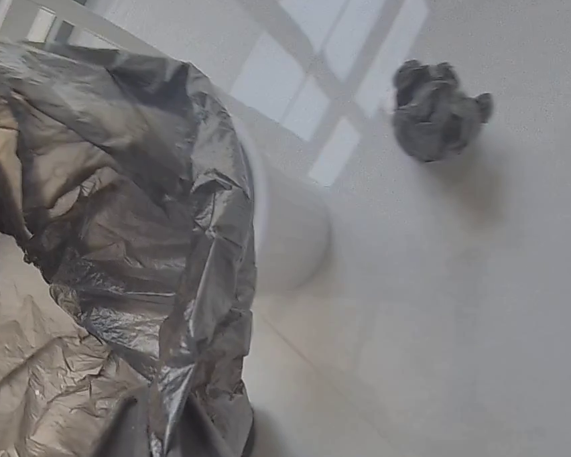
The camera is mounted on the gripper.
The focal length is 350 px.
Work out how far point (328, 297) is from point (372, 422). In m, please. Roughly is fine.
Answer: 0.18 metres.
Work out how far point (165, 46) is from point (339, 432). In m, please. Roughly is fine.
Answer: 0.80 metres.
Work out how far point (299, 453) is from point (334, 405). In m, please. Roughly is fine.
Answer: 0.10 metres.
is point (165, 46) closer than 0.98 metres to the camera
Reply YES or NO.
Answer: YES.
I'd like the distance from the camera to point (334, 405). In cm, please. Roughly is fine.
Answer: 48 centimetres.
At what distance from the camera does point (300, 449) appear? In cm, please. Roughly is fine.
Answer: 49 centimetres.
